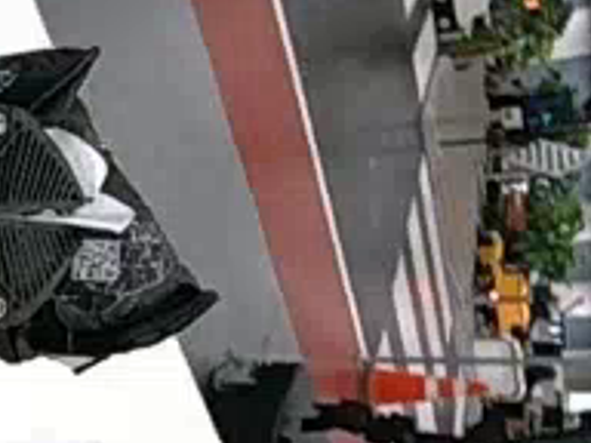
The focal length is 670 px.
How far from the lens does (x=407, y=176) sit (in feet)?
20.54

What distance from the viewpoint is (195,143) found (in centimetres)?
236.0

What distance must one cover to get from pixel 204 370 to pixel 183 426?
63.94 inches

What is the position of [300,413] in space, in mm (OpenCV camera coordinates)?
(15, 616, 2138)

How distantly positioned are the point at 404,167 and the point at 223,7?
11.701 feet

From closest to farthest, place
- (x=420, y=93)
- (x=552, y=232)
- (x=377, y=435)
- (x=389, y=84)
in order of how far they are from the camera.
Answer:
(x=377, y=435)
(x=389, y=84)
(x=420, y=93)
(x=552, y=232)

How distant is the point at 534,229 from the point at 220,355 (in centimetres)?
1018.9

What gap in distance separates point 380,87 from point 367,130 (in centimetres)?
67.3

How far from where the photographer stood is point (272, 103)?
3.23 metres

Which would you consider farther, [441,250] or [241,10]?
[441,250]

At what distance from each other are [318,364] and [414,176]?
11.033 feet

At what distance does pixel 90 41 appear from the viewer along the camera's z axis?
184.0 cm

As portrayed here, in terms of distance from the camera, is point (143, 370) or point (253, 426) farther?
point (253, 426)

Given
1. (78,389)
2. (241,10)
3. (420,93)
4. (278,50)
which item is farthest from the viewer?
(420,93)

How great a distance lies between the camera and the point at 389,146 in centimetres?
562.5

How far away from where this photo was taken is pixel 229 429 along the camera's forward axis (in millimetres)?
2019

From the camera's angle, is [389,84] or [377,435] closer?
[377,435]

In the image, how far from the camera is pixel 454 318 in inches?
312.10

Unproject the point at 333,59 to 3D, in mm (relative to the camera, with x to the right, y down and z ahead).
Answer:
(249, -1046, 4299)

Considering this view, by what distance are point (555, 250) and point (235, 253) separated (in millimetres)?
10049

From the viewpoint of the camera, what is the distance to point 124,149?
6.413ft

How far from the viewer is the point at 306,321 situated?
11.137 ft

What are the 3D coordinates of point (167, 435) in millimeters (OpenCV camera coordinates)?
(-127, 214, 664)
